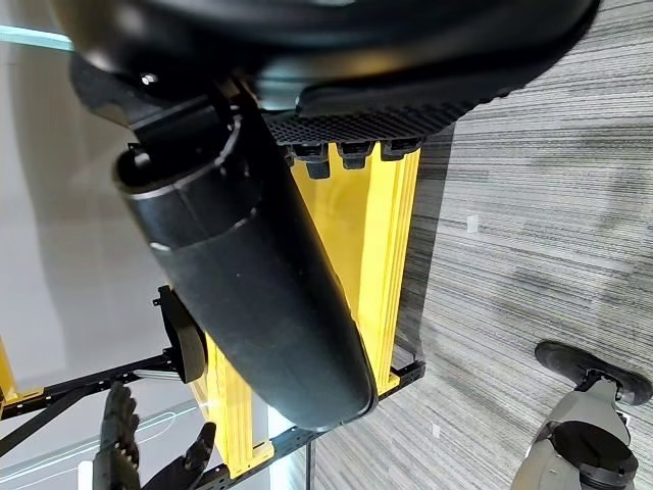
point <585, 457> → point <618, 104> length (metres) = 0.555
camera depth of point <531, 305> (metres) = 0.665
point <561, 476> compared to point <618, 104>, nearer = point <561, 476>
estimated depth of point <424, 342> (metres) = 0.903
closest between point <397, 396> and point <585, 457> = point <585, 457>
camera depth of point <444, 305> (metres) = 0.832
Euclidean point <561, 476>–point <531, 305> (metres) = 0.429
